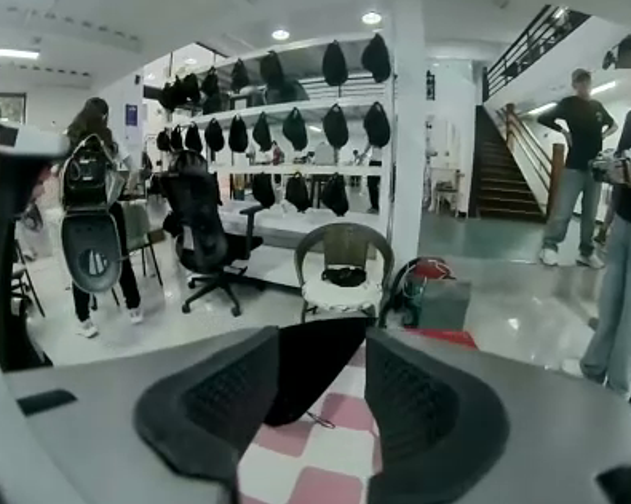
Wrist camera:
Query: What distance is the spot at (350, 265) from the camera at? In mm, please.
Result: Roughly 1445 millimeters.
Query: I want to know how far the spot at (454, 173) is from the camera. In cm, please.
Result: Roughly 334.3 centimeters.
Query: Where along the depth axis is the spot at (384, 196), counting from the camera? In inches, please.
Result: Roughly 53.6 inches.
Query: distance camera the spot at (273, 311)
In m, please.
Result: Roughly 1.733 meters.
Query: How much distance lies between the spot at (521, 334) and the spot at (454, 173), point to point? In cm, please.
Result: Roughly 286.3 centimeters.
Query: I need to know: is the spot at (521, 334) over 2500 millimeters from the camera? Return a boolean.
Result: False
